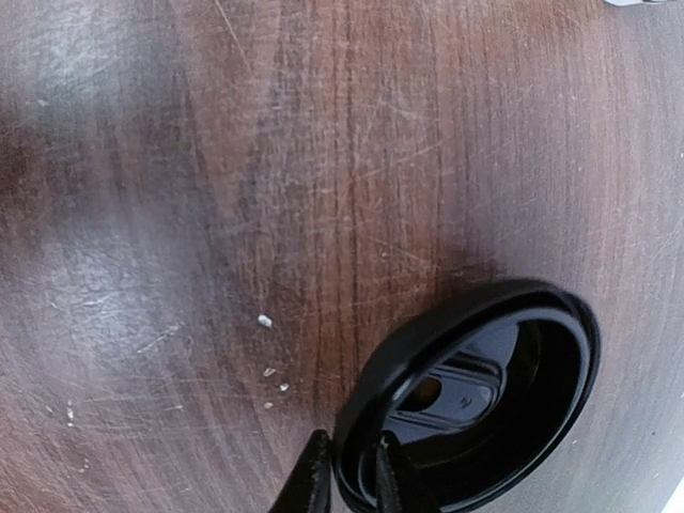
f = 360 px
Input: I want to know how far pixel [612, 108] is from the camera. A rough figure will do.
Output: 100 millimetres
Input: Find a black lid. Give the pixel, then the depth in mm.
Output: [469, 395], 104 millimetres
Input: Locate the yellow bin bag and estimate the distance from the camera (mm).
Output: not found
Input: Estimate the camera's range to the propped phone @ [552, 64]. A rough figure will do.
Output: not in view
Input: Quick one: depth of pixel [87, 344]? A rough figure will do.
Output: 82 millimetres
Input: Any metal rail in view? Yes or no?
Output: no
